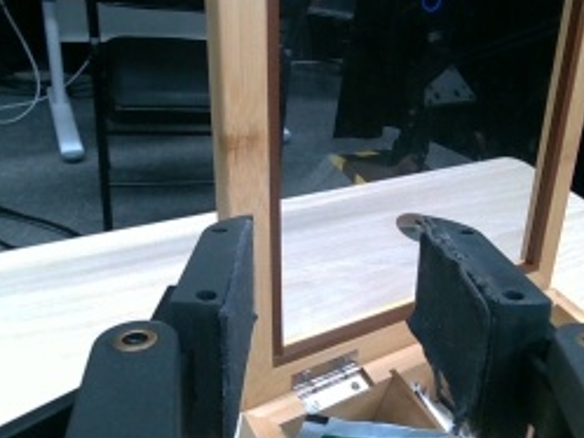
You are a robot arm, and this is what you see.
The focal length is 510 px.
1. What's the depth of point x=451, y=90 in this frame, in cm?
24.1
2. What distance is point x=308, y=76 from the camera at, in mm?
195
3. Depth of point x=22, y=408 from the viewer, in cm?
28.5
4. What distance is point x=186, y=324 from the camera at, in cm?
7.5
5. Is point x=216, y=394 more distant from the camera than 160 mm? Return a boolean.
False
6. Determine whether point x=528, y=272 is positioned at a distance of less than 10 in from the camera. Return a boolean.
False
